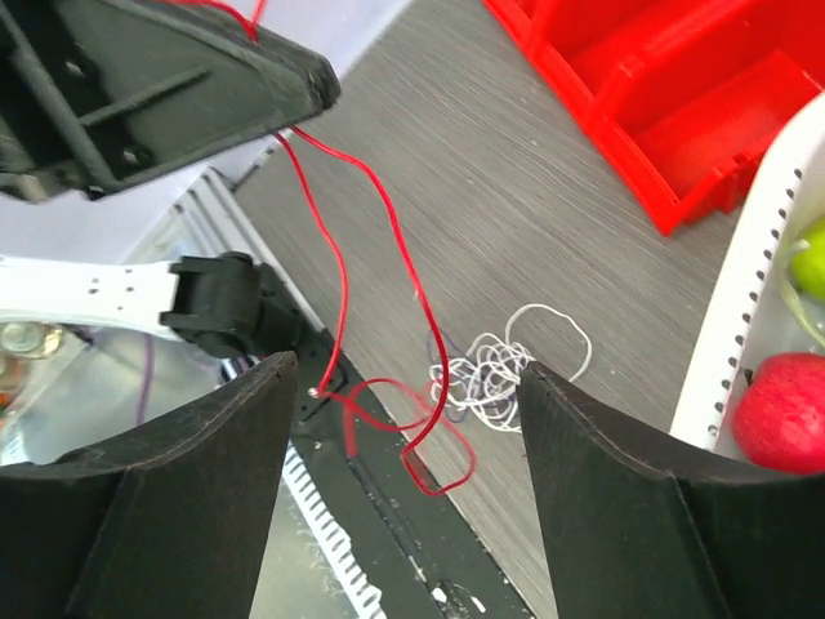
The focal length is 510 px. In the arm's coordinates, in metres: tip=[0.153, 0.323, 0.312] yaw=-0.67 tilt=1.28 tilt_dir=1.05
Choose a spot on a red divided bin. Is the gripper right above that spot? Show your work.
Red divided bin: at (683, 89)
Spot straight below the gripper: (574, 454)
Offset right in the image ≈ 0.126 m
Offset up in the image ≈ 0.290 m
Image right, in the arm's axes = (cos(yaw), sin(yaw)) = (cos(-0.67), sin(-0.67)) = (0.784, -0.621)
Image up, in the arm's axes = (-sin(yaw), cos(yaw)) = (0.621, 0.784)
Move = offset right × image right + offset up × image up = 0.126 × (0.784, -0.621) + 0.290 × (0.621, 0.784) = (0.279, 0.149) m
New position = tip + move = (0.153, 0.323) + (0.279, 0.149) = (0.432, 0.472) m
Distance to move = √(0.279² + 0.149²) = 0.316 m
Lined up (within 0.02 m)? 0.316 ≥ 0.02, so no
